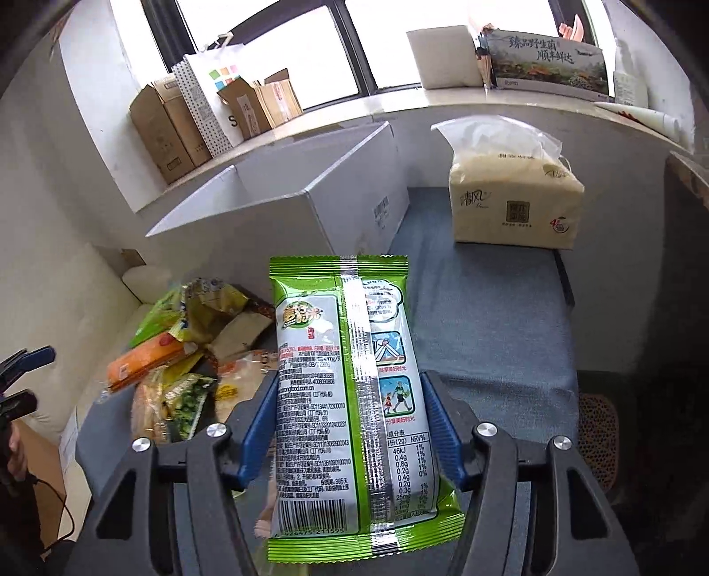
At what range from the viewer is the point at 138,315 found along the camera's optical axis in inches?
39.38

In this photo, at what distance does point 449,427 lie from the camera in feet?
0.26

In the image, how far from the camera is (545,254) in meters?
0.22

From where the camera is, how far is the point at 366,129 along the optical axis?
285mm

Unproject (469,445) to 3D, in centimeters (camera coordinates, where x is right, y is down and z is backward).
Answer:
(3.6, 4.2, -6.9)

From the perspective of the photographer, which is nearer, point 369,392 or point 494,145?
point 369,392

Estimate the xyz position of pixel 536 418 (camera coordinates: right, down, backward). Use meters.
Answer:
(0.118, 0.070, -0.131)

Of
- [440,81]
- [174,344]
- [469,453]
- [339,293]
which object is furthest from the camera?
[440,81]

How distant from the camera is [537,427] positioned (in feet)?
0.42

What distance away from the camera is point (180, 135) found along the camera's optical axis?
0.62 m

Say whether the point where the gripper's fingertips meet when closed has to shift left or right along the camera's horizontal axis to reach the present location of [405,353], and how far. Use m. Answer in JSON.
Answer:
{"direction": "right", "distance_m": 0.023}

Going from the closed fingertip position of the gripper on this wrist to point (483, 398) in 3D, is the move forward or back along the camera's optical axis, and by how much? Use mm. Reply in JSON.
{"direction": "forward", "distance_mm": 26}

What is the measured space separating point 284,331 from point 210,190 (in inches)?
14.77

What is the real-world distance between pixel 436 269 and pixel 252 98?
0.78 metres

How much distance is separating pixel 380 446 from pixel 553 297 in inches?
7.76

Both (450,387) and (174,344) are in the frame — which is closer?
(450,387)

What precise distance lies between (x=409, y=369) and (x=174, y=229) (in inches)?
10.61

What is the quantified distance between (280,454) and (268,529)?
0.08 meters

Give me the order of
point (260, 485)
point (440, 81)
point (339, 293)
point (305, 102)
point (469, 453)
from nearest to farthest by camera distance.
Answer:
point (469, 453) < point (339, 293) < point (260, 485) < point (440, 81) < point (305, 102)

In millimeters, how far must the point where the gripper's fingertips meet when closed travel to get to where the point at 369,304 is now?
39

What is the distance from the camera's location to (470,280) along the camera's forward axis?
0.742 feet

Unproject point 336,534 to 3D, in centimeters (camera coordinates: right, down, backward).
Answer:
(-0.5, 8.1, -7.2)

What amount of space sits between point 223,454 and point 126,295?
1.45m

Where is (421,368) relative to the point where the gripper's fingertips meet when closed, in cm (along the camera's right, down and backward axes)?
(5.0, 0.7, -5.6)

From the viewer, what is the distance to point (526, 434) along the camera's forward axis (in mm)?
127

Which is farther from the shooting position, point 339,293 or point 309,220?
point 309,220

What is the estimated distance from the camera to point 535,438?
0.404 ft
